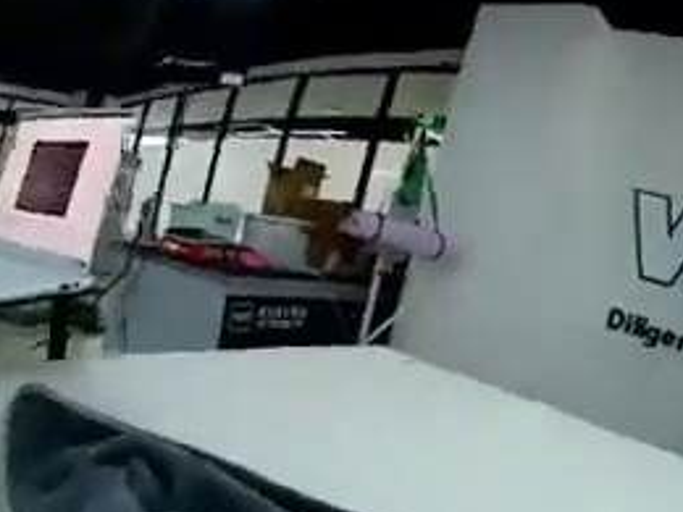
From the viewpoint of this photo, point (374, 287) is 283 centimetres away.
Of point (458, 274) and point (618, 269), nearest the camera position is point (618, 269).
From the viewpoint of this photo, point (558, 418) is 99 centimetres away.
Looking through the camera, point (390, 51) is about 414 centimetres away.
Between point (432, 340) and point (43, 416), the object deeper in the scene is point (432, 340).
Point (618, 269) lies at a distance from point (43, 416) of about 261 centimetres.
